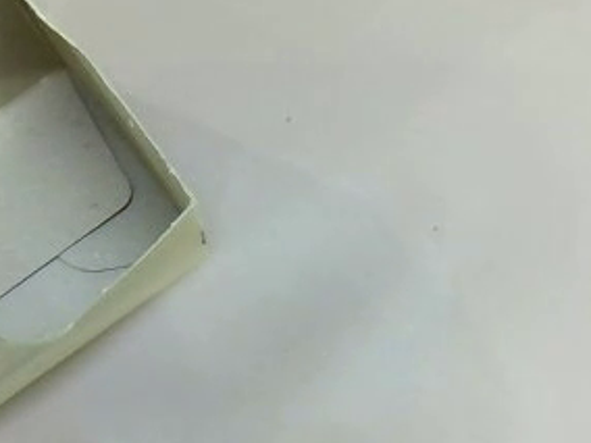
Q1. What depth would a depth sensor at the camera report for the surface at (x=581, y=119)? Answer in inches.
A1. 10.1

Q2. I want to know how far the surface at (x=217, y=196) is from the camera. Answer in inches.
A2. 9.6

Q3. Camera distance of the surface at (x=435, y=329)? Answer in inches.
A3. 9.4

Q4. What's the range from the camera to the surface at (x=34, y=423)? Answer in inches.
A4. 8.9

Q5. distance camera the surface at (x=281, y=57)
Answer in inches.
A5. 10.1

